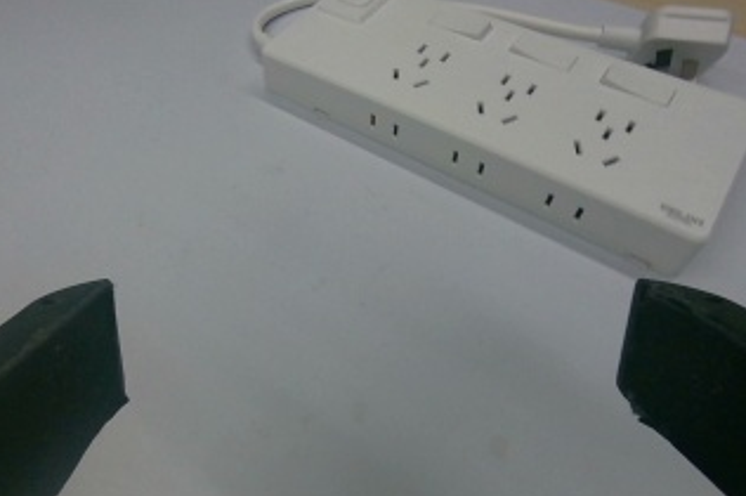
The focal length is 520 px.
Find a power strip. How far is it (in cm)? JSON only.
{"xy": [598, 140], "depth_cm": 21.1}
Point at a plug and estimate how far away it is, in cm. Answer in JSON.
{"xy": [683, 43], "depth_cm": 23.6}
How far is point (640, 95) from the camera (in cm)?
22.3
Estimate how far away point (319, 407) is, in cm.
18.4
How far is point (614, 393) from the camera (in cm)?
18.0
